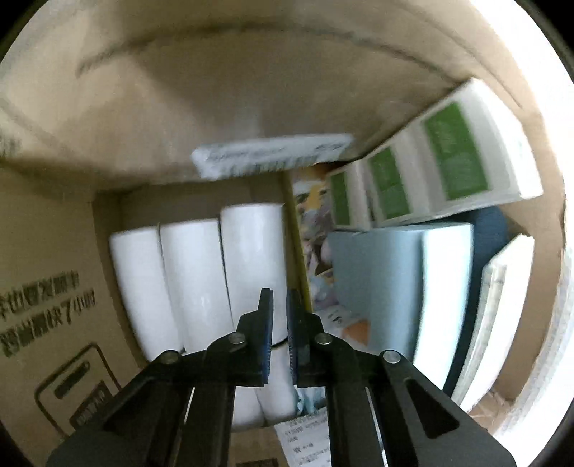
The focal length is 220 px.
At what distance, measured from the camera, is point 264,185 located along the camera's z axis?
7.83 inches

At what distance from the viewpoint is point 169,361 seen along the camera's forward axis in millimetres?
61

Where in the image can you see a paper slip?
(304, 438)

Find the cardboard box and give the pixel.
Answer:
(46, 258)

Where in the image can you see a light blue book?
[387, 287]
